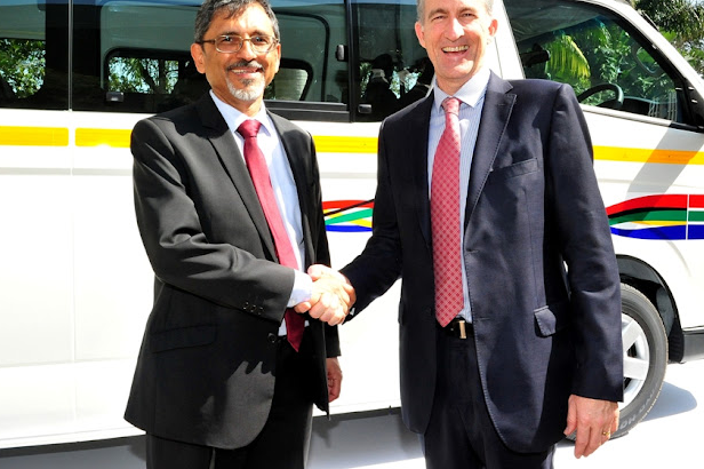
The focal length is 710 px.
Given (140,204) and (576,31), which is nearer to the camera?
(140,204)

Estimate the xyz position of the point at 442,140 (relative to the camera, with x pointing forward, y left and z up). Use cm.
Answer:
(196, -25, 26)

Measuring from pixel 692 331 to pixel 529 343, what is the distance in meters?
2.46

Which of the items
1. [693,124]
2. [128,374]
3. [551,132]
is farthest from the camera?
[693,124]

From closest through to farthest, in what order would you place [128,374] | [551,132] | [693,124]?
[551,132] < [128,374] < [693,124]

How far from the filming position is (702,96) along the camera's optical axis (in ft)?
12.4

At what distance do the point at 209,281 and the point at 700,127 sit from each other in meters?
3.05

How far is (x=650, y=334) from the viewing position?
3719mm

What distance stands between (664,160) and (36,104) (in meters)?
3.01

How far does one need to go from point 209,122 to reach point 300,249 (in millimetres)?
443

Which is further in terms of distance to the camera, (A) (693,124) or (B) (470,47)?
(A) (693,124)

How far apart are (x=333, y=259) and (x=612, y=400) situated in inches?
64.4

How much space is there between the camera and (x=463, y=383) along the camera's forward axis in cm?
188

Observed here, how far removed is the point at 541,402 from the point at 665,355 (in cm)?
230

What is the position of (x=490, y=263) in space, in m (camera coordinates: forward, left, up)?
(1.82, -0.36, -0.08)

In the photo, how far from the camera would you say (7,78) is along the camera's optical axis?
279cm

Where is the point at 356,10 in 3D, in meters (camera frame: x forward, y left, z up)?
(3.22, -0.02, 1.02)

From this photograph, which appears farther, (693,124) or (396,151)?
(693,124)

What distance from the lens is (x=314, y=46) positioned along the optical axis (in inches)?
125

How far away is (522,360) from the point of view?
181 cm

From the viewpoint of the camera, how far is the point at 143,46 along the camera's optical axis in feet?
9.59

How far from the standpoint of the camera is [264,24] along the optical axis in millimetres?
2016

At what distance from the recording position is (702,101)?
3.73 metres
